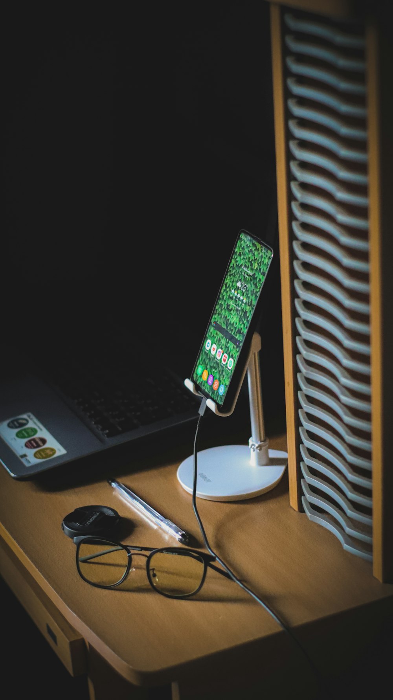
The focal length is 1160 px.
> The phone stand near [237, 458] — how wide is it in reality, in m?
The phone stand near [237, 458]: about 0.088 m.
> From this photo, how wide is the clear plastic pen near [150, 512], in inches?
About 0.4 in across.
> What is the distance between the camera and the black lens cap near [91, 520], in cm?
Looks like 102.5 cm.
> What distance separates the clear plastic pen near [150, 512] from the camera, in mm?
I'd say 1043 mm.
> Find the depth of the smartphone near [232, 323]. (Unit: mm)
The depth is 1049 mm.
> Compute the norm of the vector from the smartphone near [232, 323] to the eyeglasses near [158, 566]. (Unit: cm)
Estimated: 22.6 cm.
